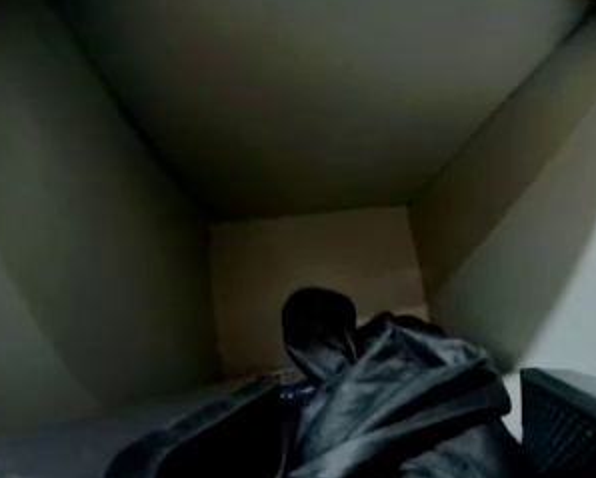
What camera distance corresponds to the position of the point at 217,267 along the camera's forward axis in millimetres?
393

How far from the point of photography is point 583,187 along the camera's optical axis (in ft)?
0.44

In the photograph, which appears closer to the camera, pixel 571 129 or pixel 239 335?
pixel 571 129

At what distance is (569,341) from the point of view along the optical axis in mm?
156

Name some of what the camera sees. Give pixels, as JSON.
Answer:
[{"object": "black folded umbrella", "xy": [395, 449]}]

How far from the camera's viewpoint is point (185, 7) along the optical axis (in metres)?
0.11

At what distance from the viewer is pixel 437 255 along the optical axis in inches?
13.93

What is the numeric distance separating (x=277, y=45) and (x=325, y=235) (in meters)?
0.28

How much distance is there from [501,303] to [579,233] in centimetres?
11.4

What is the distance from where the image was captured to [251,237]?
400 millimetres

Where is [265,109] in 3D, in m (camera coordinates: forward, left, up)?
(0.190, 0.024, 0.083)

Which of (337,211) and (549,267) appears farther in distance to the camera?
(337,211)

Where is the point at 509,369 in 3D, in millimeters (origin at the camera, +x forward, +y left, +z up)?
(227, -190, -130)

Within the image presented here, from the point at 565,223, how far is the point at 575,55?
11.9cm

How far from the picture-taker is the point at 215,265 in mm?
394

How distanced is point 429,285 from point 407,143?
221 mm

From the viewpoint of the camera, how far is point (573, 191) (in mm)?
144

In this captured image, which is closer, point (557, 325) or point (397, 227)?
point (557, 325)
